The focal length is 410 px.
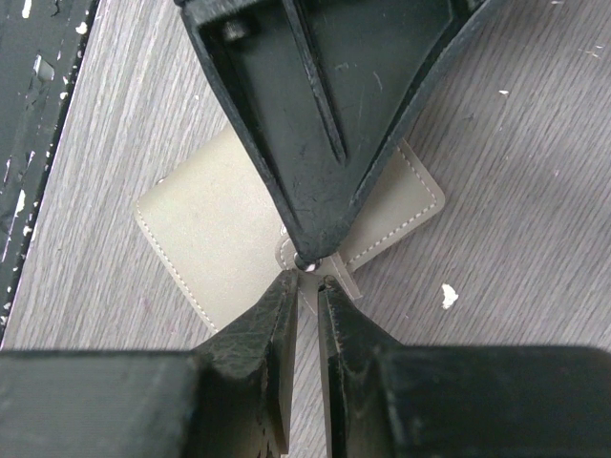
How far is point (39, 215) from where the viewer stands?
205 mm

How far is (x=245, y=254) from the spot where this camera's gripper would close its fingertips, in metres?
0.028

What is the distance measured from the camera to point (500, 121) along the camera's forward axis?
0.157 metres

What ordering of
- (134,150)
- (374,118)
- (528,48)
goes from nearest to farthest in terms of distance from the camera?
(374,118) < (528,48) < (134,150)

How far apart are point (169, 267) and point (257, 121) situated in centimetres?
8.3

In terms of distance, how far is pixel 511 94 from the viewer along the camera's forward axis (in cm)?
15.5

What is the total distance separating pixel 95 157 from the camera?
194 mm

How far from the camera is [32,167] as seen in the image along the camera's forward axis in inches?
7.95

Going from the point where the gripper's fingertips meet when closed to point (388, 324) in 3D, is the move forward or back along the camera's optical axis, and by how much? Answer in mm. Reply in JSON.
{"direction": "forward", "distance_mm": 28}

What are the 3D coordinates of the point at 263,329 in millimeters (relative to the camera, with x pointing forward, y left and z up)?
(93, 10, -23)

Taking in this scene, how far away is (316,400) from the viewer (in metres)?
0.189

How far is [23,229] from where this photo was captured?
0.208m

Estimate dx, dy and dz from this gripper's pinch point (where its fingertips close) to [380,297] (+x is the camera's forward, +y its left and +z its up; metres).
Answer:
(0.027, -0.032, -0.009)

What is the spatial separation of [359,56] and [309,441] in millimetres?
169

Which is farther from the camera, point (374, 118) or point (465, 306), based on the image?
point (465, 306)

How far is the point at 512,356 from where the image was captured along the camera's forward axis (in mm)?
34

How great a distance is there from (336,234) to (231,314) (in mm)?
62

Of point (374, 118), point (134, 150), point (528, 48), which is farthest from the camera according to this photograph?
point (134, 150)

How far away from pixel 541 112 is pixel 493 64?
0.026 m

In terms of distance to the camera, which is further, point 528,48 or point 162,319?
point 162,319

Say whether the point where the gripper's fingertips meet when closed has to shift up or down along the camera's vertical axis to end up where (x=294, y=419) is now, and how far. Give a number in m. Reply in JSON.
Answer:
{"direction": "down", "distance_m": 0.070}

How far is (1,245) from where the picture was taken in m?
0.212

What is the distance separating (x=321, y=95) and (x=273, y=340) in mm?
62

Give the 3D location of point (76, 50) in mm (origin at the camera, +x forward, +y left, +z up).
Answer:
(188, 103, 81)

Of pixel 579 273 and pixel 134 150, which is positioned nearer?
pixel 579 273

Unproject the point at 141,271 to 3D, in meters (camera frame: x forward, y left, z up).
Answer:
(0.198, 0.078, -0.020)
